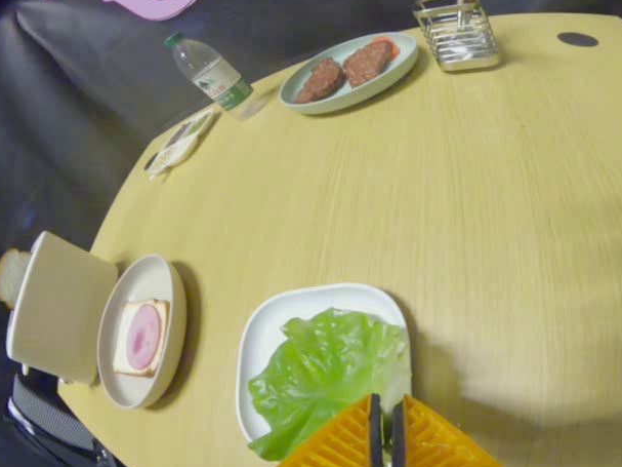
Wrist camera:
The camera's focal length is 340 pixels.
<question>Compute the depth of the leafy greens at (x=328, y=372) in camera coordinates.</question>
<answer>Approximately 175 millimetres.</answer>
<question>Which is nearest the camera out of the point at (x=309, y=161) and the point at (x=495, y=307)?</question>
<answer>The point at (x=495, y=307).</answer>
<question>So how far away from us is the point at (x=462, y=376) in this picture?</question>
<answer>Approximately 170 millimetres.</answer>
